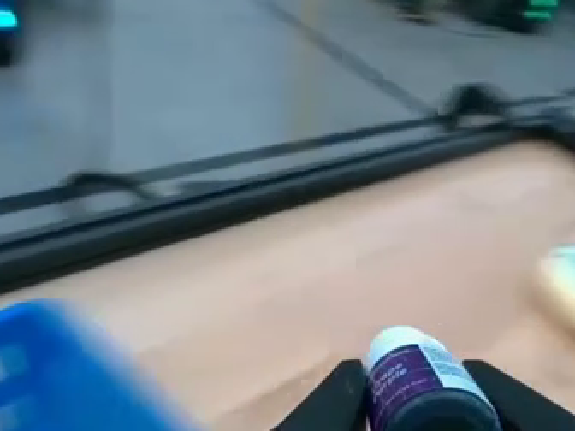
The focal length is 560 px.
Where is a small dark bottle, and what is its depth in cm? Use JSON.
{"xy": [425, 418], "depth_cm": 7.8}
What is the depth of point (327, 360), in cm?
29.2
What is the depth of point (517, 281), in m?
0.395
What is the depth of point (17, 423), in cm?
21.2
